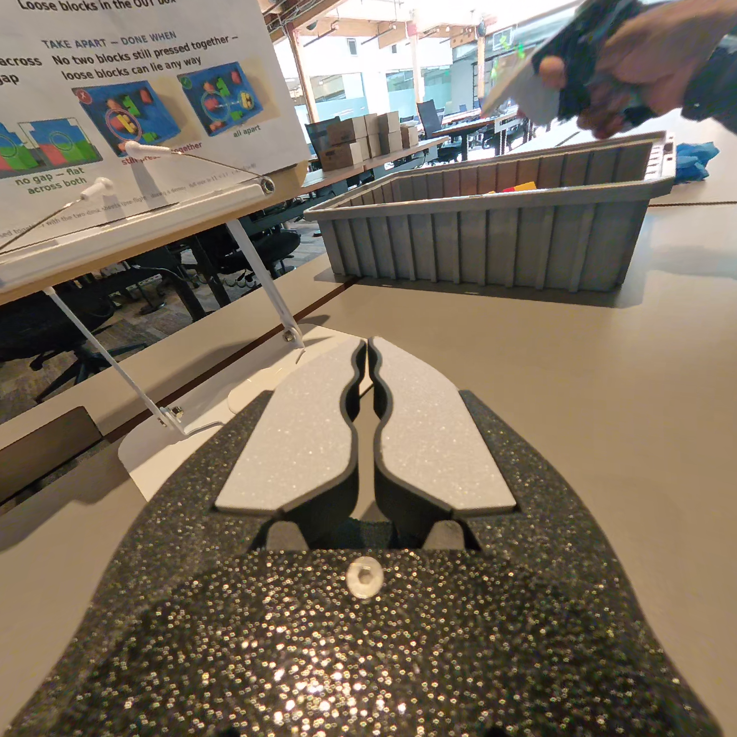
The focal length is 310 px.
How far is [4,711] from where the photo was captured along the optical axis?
0.143 metres

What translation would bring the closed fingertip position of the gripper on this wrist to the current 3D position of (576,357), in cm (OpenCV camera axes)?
(16.8, 0.3, 10.7)

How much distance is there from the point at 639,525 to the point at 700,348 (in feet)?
0.549

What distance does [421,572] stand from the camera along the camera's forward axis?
0.162 ft

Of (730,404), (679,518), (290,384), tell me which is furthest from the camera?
(730,404)

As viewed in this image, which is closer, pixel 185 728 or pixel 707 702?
pixel 185 728

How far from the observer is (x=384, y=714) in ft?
0.121

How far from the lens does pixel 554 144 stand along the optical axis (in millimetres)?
1156

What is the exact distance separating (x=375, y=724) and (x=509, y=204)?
35.8 cm

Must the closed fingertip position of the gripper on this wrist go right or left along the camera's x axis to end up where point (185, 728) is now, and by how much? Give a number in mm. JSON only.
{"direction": "left", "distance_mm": 21}

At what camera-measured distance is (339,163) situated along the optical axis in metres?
2.323

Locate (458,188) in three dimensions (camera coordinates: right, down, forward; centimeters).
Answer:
(16.2, -32.3, 55.5)

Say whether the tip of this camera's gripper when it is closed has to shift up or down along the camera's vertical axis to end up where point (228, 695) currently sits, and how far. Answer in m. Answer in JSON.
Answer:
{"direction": "down", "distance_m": 0.052}

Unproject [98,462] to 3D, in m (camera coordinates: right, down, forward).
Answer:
(-0.233, 0.081, 0.266)

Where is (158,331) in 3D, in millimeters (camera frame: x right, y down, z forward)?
(-1734, -306, 2552)

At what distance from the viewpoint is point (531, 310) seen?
0.314 meters

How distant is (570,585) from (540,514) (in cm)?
1.2

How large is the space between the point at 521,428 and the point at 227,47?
33.8 cm

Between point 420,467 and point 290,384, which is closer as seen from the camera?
point 420,467

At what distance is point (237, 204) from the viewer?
24.9 centimetres

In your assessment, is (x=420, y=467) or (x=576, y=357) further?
(x=576, y=357)

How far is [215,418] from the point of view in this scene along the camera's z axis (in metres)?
0.268

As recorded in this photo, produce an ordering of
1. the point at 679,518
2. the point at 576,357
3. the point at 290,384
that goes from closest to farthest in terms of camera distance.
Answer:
the point at 290,384 < the point at 679,518 < the point at 576,357

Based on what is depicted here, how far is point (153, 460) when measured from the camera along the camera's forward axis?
0.820 feet

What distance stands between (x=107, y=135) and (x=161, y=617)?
28.0cm

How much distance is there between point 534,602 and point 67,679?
66 mm

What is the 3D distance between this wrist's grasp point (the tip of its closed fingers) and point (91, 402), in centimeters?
37.8
